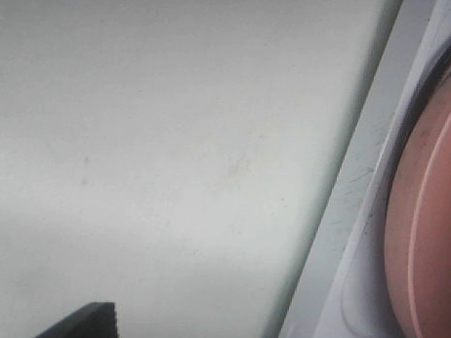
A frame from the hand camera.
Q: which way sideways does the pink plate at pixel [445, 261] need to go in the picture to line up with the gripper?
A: left
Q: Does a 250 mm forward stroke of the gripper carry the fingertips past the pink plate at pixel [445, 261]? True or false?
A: true
